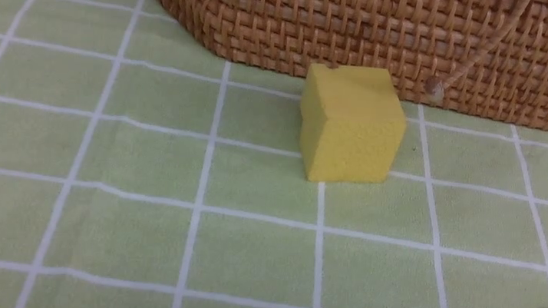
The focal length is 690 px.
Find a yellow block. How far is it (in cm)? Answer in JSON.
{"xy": [354, 122], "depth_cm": 27.0}
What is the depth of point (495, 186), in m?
0.323
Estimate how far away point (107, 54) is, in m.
0.320
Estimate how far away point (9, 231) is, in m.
0.237
